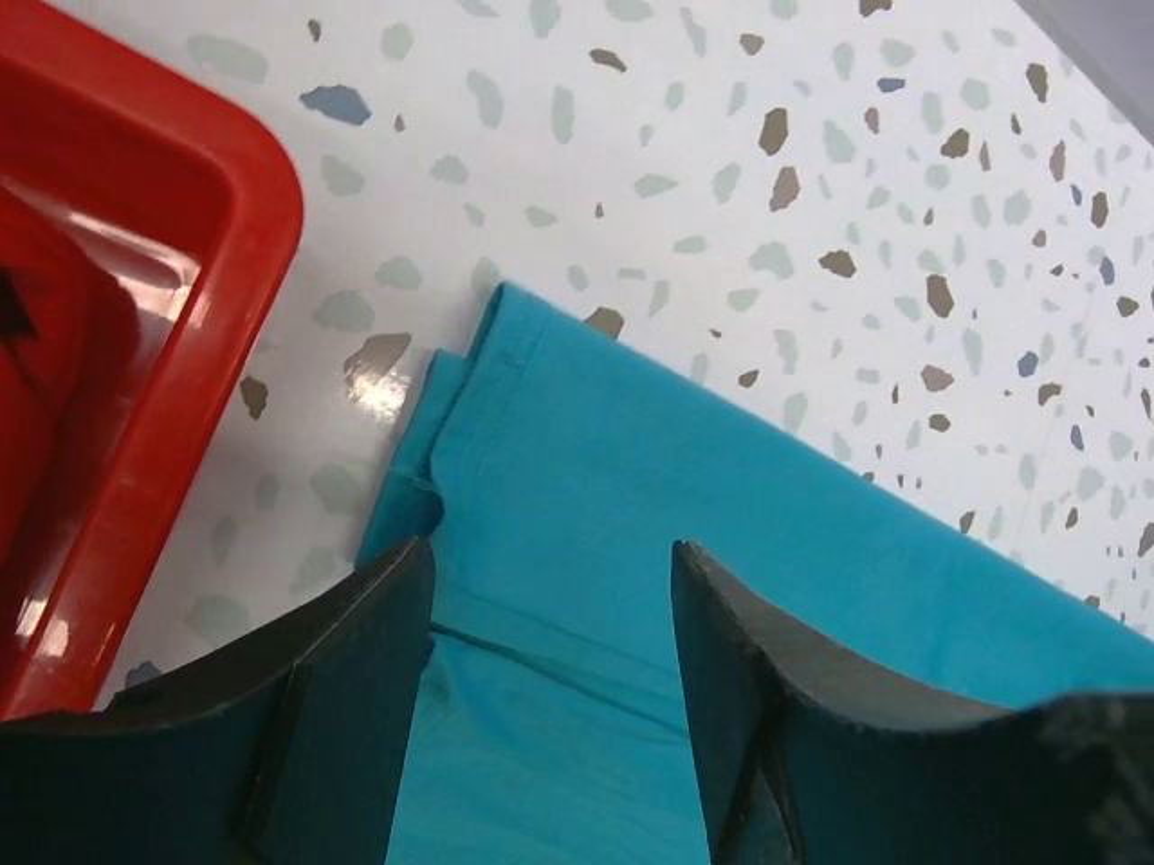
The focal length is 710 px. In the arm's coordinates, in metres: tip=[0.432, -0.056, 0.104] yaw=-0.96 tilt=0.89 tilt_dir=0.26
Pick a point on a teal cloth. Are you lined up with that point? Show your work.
Teal cloth: pixel (559, 458)
Going straight down, the gripper lands at: (454, 507)
Gap right in the picture ~ 0.038 m
Gap up in the picture ~ 0.016 m
Picture right, in the arm's axes = (cos(yaw), sin(yaw)) = (cos(-0.96), sin(-0.96)) = (0.574, -0.819)
Picture up, in the arm's axes = (-sin(yaw), cos(yaw)) = (0.819, 0.574)
Move = gap right * picture right + gap up * picture up = 0.038 * (0.574, -0.819) + 0.016 * (0.819, 0.574) = (0.035, -0.022) m
Target = tip + move = (0.432, -0.056) + (0.035, -0.022) = (0.467, -0.078) m
Length of the move = sqrt(0.035**2 + (-0.022)**2) = 0.041 m
Lined up (within 0.02 m)? 0.041 >= 0.02, so no
